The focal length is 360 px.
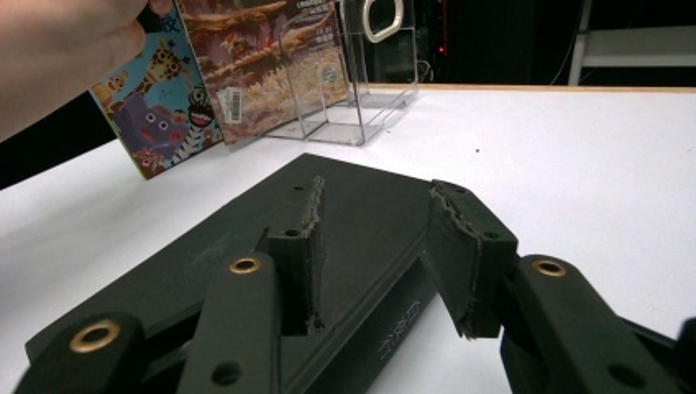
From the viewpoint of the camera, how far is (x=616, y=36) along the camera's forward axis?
1.452 m

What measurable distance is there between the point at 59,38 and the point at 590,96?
1.575ft

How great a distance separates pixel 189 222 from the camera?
0.316 metres

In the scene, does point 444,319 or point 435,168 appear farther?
point 435,168

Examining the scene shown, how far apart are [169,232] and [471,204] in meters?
0.290

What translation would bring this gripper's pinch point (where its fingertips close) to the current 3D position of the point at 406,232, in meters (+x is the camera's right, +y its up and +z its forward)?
(0.023, -0.013, 0.082)

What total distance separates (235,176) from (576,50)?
5.576 feet

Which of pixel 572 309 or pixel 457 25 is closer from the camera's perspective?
pixel 572 309

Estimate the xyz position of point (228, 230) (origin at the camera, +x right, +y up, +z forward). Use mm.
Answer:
(-76, -22, 229)

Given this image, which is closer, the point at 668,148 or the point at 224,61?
the point at 668,148

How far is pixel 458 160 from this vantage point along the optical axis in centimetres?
31.7

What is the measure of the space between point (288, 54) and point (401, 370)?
38.5 cm

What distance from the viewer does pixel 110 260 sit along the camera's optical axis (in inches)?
11.45

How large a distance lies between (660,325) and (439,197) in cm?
15.0

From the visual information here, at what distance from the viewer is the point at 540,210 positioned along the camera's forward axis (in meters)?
0.243

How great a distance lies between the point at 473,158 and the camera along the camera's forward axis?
1.031 feet

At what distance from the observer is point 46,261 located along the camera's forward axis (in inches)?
12.10

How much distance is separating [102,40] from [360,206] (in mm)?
249

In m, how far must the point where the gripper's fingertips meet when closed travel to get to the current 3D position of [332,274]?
0.075

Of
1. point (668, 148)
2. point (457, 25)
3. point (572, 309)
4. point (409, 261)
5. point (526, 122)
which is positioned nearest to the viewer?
point (572, 309)

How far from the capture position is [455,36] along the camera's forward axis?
194.6 cm

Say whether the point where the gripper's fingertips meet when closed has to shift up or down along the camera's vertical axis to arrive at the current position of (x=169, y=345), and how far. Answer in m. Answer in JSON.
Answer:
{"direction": "down", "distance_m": 0.021}

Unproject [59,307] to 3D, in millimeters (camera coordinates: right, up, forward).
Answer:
(-206, -80, 254)

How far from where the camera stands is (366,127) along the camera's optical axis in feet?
1.331

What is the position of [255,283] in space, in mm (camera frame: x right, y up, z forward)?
(-17, -16, 67)

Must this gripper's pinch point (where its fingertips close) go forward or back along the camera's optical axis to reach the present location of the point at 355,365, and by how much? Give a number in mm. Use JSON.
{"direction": "forward", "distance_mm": 35}

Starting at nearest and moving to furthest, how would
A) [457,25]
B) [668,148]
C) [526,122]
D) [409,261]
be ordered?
[409,261] < [668,148] < [526,122] < [457,25]
